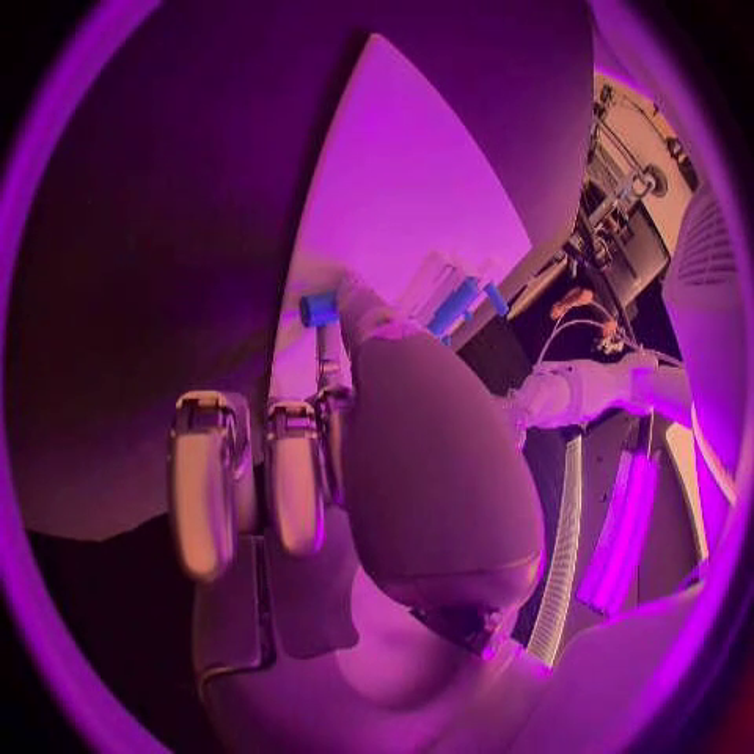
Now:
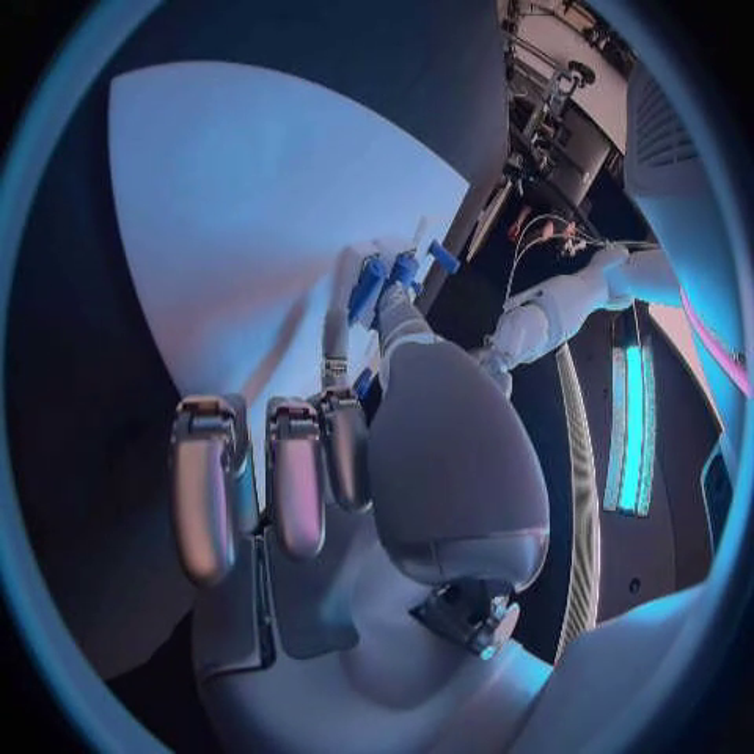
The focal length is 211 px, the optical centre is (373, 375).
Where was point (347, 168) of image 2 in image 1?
[457, 192]
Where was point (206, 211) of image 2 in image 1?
[374, 165]
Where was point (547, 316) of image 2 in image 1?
[571, 391]
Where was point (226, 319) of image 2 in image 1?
[344, 251]
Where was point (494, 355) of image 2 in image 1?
[514, 407]
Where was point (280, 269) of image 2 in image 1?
[391, 238]
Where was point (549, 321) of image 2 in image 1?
[571, 396]
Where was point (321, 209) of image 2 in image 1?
[431, 211]
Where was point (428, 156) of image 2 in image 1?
[508, 208]
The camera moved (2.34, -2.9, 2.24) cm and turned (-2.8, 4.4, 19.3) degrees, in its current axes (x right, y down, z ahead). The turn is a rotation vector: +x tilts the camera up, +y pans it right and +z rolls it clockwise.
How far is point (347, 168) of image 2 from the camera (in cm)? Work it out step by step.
Same point in image 1: (457, 192)
Lens distortion: too large to triangulate
Estimated depth ≈ 8.4 cm
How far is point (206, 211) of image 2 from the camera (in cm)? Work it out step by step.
Same point in image 1: (374, 165)
Lens distortion: too large to triangulate
Estimated depth ≈ 4.6 cm
